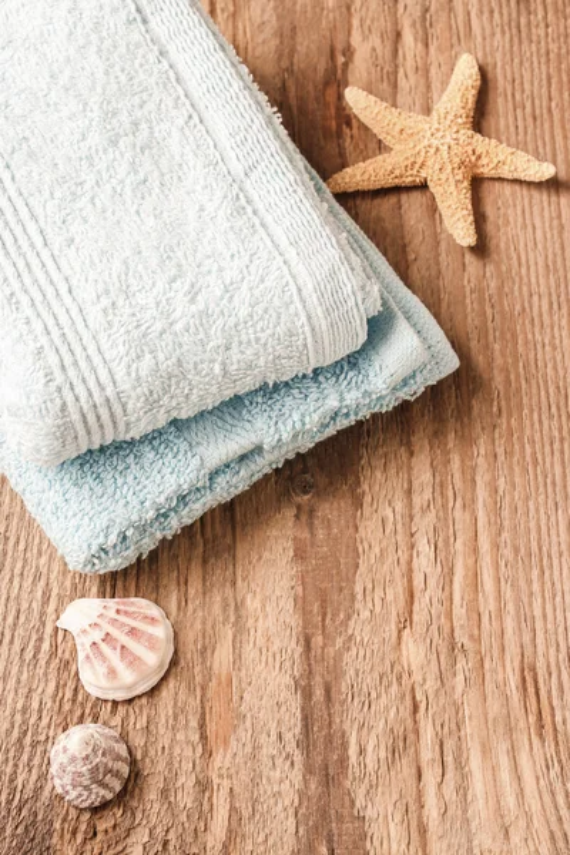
Can you tell how far the starfish is from the camera?
~63.5 cm
Give me the range from the camera to the point at (540, 394).
~63.3 cm
Can you tell how far the small spiral shell at (89, 764) is from the camera?
~57.3 cm
i need the depth for the scallop seashell at (118, 644)
~59.2 cm
